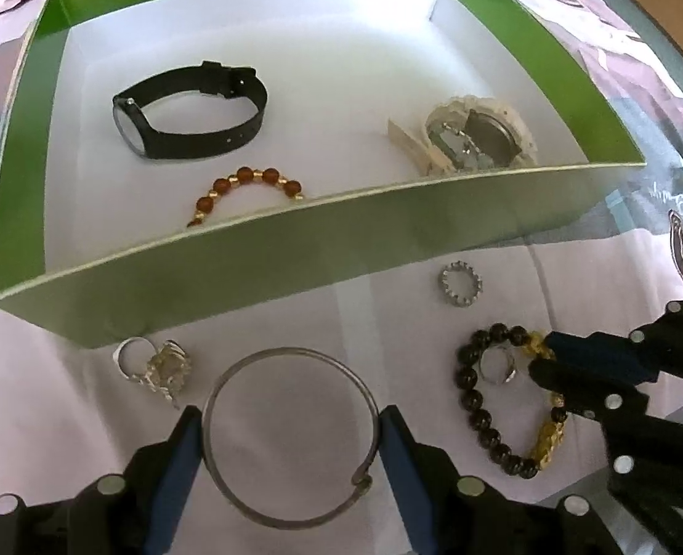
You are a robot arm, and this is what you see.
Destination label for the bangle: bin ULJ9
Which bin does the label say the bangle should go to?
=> The bangle should go to bin ULJ9.
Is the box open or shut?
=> The box is open.
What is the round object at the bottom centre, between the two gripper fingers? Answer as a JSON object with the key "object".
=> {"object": "silver bangle"}
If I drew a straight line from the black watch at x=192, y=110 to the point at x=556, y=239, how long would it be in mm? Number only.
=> 221
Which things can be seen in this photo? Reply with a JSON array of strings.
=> ["green and white box", "black wristband", "reddish-brown beaded bracelet", "cream and silver item", "silver bangle", "rings", "dark beaded bracelet with gold parts", "black gripper fingers", "patterned cloth"]
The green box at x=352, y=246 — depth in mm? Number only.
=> 129
